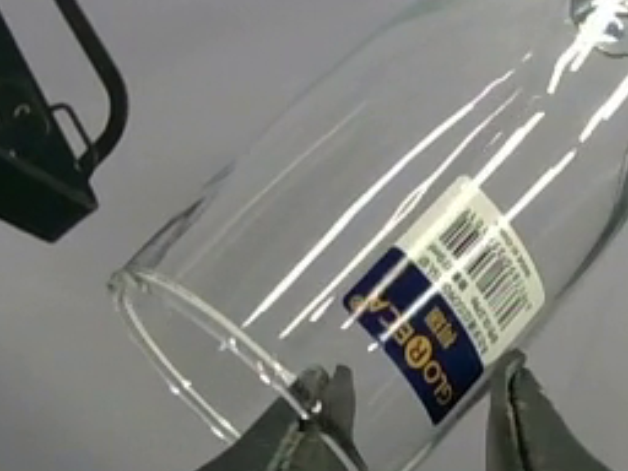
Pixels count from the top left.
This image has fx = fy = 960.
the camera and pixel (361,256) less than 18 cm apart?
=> yes
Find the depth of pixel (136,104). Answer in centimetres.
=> 60.3
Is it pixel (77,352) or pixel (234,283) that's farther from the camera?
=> pixel (77,352)
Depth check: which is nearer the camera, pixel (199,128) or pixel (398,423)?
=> pixel (398,423)
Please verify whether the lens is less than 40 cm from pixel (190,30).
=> no
